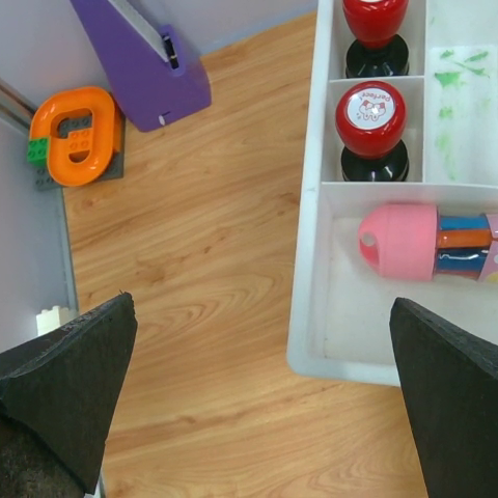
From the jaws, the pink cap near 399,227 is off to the right as seen in the photo.
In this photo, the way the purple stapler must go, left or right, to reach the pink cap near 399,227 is right.
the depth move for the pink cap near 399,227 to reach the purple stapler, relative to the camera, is farther
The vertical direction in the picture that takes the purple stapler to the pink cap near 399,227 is down.
